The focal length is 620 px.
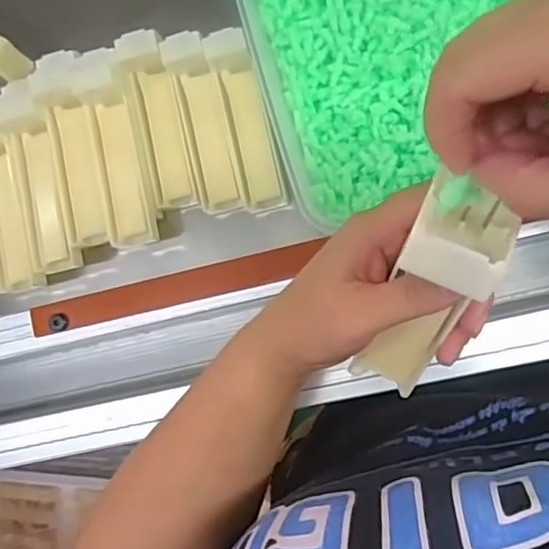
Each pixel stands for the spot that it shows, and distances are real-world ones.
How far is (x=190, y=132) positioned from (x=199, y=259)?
124mm

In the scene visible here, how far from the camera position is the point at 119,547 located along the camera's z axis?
0.320 metres

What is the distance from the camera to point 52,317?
15.70 inches

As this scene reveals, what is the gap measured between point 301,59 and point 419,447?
12.03 inches

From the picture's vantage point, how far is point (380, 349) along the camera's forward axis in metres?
0.324

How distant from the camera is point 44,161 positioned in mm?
515

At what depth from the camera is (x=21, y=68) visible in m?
0.540

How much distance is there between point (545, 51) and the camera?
0.524 feet

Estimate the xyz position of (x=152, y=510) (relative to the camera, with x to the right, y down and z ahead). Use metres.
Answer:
(-0.063, 0.122, 0.320)

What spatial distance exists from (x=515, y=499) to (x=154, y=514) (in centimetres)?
17.9

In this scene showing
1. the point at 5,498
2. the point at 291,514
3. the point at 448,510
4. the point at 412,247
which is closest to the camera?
the point at 412,247

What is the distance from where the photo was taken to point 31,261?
20.27 inches

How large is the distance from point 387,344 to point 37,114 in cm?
35.9

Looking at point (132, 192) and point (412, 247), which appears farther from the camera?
point (132, 192)

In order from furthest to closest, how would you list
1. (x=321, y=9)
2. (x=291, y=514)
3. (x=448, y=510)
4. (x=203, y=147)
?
(x=203, y=147)
(x=321, y=9)
(x=291, y=514)
(x=448, y=510)

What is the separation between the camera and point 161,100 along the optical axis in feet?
1.709

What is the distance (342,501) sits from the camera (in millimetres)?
268

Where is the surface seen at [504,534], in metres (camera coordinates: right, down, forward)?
(0.086, 0.097, 0.230)

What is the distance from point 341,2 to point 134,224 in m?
0.236

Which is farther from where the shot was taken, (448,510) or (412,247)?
(448,510)

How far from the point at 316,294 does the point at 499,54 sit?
13.6cm

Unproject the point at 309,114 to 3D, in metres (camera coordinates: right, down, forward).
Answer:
(0.027, -0.123, 0.472)

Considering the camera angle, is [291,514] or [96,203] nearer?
[291,514]
